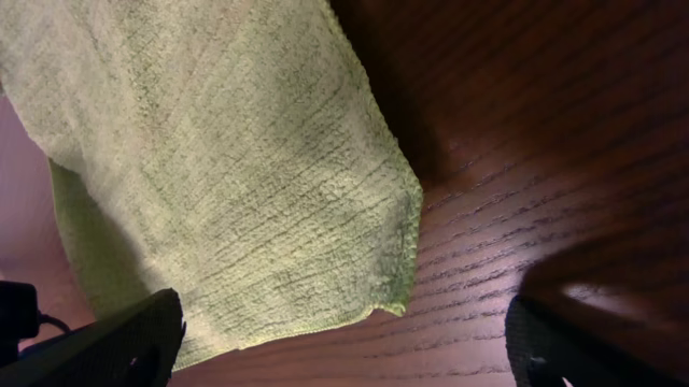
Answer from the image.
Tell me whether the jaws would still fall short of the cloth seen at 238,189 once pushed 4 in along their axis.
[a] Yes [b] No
[b]

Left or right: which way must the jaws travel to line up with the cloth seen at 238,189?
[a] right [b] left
[b]

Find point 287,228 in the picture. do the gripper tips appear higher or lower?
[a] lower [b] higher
[a]

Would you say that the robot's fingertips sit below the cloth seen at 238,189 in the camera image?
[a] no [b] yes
[b]

